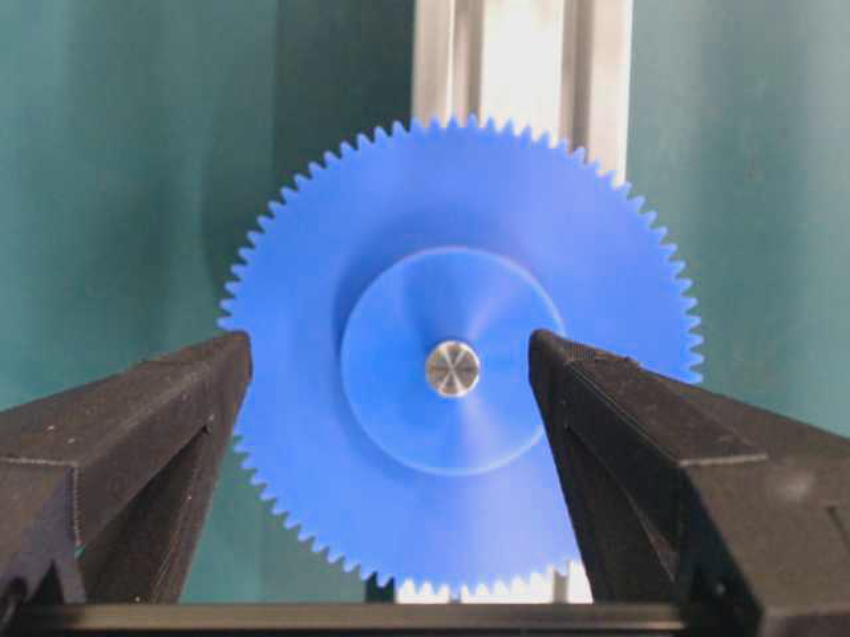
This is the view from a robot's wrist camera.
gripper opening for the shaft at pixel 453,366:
1.2 cm
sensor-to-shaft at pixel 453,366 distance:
19.2 cm
